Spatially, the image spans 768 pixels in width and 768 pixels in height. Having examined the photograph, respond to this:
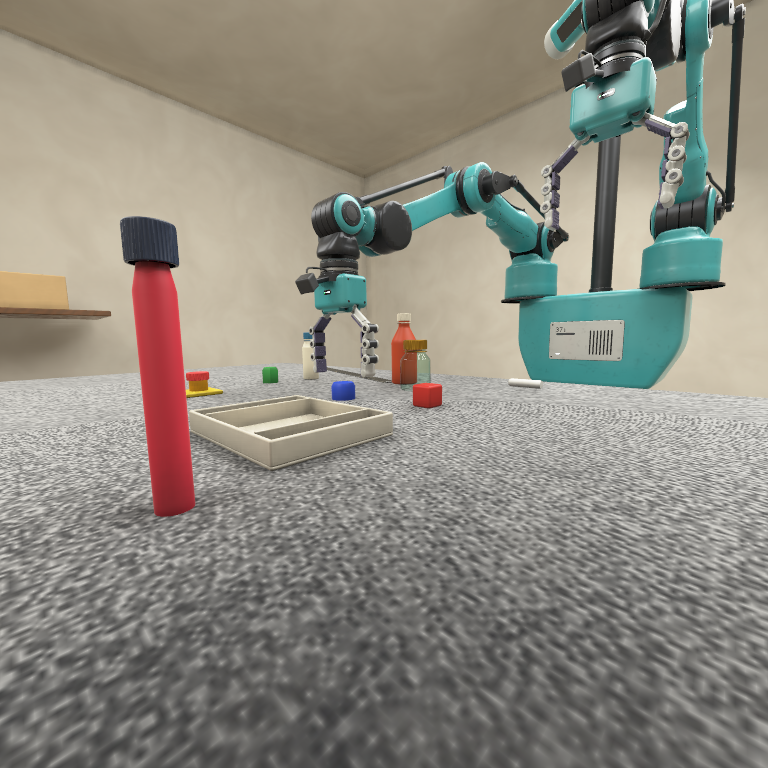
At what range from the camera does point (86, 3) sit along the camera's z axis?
1874 millimetres

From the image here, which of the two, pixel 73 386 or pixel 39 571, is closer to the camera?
pixel 39 571

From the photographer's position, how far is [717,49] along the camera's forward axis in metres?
2.02

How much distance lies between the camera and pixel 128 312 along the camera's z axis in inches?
100.15

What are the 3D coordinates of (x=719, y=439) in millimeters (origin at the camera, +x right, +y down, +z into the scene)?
(324, 54, 348)

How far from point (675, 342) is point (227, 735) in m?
1.07

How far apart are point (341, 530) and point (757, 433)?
1.440ft

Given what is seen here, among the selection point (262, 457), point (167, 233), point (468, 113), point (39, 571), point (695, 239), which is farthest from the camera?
point (468, 113)

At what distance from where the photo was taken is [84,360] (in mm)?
2392

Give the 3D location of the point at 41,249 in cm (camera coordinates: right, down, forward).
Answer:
(-209.0, -82.1, 220.4)

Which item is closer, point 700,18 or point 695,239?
point 700,18

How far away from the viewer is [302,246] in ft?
11.48

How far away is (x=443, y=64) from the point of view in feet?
7.64

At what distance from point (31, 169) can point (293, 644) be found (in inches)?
125.86

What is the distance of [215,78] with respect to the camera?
242.6 cm

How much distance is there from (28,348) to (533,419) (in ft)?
9.65

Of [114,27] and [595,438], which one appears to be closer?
[595,438]

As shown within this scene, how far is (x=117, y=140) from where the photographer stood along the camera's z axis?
95.46 inches

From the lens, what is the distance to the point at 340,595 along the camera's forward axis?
14.5cm

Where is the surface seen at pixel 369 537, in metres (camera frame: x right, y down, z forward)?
(-0.007, 0.079, 0.187)

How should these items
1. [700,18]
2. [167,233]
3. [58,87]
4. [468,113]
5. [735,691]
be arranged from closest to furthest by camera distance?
[735,691] < [167,233] < [700,18] < [58,87] < [468,113]

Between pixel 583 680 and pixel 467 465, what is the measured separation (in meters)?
0.18
